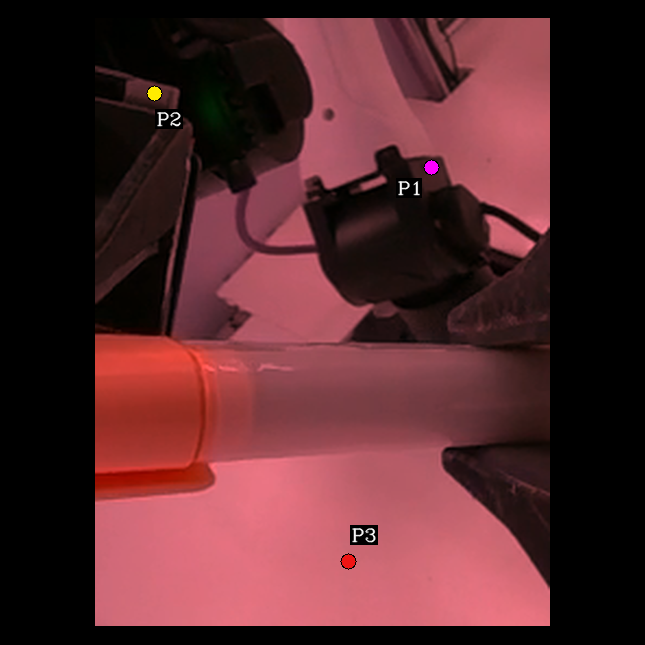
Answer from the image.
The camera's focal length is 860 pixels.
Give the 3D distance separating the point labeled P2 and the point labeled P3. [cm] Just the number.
36.0

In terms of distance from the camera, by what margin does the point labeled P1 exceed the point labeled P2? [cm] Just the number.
28.5

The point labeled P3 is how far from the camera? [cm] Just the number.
48.4

